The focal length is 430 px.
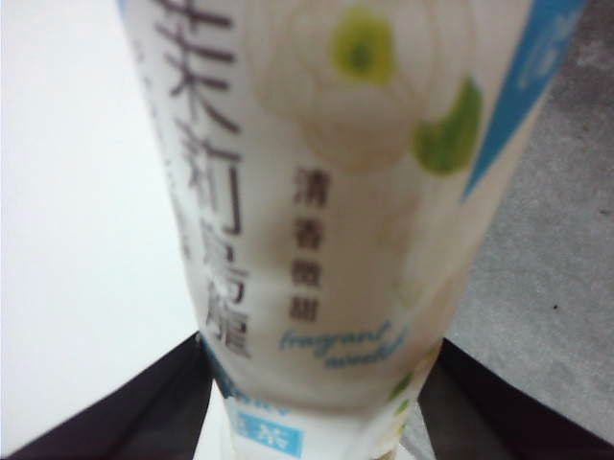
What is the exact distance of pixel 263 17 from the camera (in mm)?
46

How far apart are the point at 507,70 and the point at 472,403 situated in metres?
0.06

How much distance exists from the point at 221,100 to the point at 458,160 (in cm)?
3.5

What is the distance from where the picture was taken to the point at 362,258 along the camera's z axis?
0.06 meters

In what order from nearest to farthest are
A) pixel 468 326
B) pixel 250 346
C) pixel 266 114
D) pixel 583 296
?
pixel 266 114, pixel 250 346, pixel 583 296, pixel 468 326

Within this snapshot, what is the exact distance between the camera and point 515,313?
284 mm

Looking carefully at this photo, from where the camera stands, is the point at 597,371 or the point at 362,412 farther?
the point at 597,371

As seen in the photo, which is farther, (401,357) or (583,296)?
(583,296)

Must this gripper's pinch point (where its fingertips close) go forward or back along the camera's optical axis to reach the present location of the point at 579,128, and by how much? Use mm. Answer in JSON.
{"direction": "forward", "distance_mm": 73}

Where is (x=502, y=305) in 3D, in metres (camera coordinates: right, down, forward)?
(0.124, 0.049, 0.289)

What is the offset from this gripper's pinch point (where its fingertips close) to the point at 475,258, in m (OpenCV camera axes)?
(0.105, -0.011, 0.166)

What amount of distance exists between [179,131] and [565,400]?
31.7 cm

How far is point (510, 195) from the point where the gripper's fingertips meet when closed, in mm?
169

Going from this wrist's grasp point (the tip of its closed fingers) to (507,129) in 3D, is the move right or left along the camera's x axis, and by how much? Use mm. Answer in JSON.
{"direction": "right", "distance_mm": 51}

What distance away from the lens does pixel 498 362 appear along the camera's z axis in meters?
0.32

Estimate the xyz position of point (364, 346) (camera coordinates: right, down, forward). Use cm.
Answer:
(0.8, 2.0, 7.4)

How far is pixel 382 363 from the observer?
0.259 ft

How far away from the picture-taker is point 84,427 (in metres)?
0.07

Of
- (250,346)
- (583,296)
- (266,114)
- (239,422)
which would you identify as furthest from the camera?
(583,296)

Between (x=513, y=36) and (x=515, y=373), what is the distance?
296mm

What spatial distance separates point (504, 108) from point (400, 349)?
62 mm

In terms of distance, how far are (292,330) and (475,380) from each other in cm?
4.1

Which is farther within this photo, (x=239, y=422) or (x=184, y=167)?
(x=239, y=422)

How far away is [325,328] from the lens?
7.1cm

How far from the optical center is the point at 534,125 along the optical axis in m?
0.21

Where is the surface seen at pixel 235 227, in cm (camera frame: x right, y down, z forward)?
(-1.1, 0.0, 6.3)

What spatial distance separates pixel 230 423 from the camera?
11.1 centimetres
